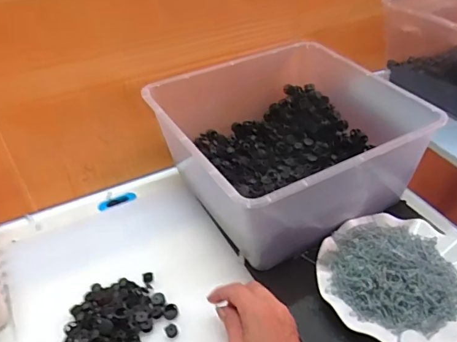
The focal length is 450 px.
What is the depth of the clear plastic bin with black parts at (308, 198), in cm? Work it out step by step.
Endpoints: (217, 223), (442, 110)
Actual size ~ 35.4 cm
Size in the image = sqrt((442 - 217)**2 + (223 - 110)**2) = 252 px
Depth = focal length * actual size / size in the image = 450 * 35.4 / 252 = 63.2 cm
